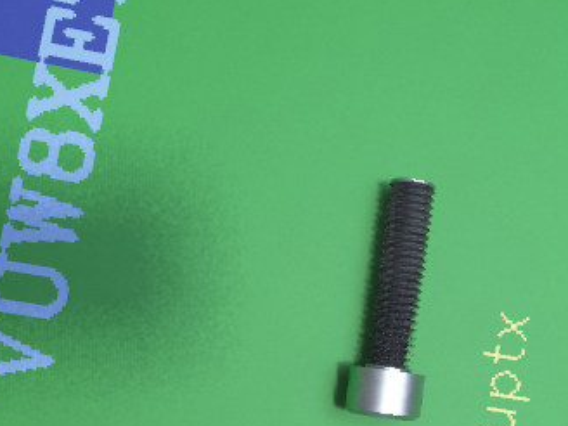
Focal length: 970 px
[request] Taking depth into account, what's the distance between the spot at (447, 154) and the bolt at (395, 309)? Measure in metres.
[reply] 0.031
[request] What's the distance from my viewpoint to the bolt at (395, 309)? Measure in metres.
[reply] 0.155
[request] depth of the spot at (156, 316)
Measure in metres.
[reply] 0.161
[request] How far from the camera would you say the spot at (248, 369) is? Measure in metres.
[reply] 0.161
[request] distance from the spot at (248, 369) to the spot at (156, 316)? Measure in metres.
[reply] 0.017
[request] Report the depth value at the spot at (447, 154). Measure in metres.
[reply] 0.168
